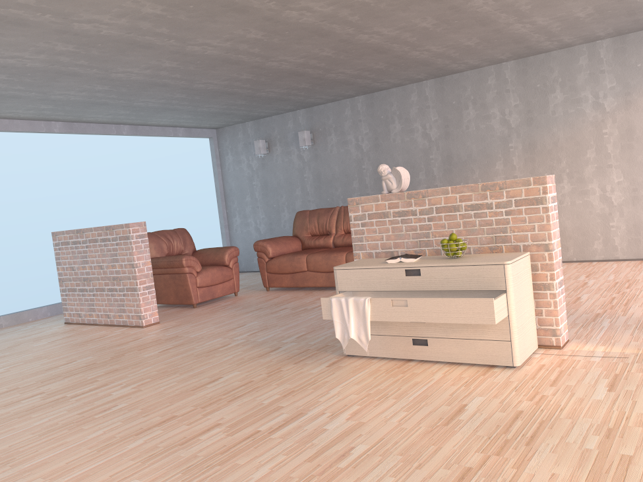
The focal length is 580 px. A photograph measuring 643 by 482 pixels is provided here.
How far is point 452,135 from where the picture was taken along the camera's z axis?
758 centimetres

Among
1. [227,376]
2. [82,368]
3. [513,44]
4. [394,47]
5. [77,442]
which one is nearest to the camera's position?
[77,442]

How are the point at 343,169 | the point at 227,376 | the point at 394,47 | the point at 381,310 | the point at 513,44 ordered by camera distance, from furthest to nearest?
the point at 343,169 → the point at 513,44 → the point at 394,47 → the point at 227,376 → the point at 381,310

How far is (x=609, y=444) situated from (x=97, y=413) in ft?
8.65

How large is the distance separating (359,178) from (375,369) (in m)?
5.17

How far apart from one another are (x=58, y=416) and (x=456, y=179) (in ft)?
18.6

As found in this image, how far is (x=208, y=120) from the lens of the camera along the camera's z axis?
896 centimetres

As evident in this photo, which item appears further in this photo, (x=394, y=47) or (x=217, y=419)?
(x=394, y=47)

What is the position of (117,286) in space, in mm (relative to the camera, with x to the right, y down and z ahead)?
(-2107, 469, 6020)

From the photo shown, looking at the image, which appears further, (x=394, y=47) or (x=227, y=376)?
(x=394, y=47)

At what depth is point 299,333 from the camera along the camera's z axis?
4.79 metres

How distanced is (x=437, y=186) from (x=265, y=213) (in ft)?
9.95

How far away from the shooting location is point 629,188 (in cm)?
650

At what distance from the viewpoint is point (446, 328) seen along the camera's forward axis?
3.48 meters

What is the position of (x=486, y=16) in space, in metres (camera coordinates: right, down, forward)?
(1.41, -1.93, 5.03)

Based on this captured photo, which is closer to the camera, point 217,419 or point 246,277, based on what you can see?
point 217,419

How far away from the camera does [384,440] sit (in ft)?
8.31

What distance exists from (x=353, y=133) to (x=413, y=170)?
1.09m

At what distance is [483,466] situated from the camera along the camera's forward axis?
220cm

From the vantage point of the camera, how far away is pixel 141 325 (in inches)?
231

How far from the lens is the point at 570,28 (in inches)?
229

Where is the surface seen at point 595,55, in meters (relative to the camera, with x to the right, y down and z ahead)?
(3.05, -2.06, 6.53)

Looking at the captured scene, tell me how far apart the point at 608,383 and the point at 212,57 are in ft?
13.7
